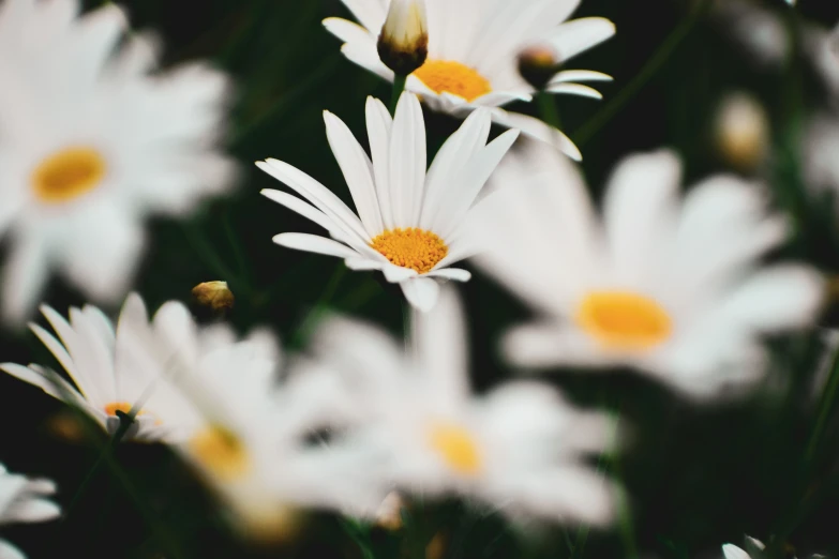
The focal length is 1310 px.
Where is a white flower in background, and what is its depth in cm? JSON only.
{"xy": [643, 271], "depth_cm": 20.1}
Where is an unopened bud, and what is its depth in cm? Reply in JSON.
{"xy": [742, 132], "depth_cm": 29.9}
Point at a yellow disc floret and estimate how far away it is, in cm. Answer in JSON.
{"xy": [624, 319], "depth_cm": 19.3}
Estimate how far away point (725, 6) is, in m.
0.37
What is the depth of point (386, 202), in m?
0.21
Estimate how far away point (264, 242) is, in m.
0.29
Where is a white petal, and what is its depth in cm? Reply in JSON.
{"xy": [355, 172], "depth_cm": 20.4}
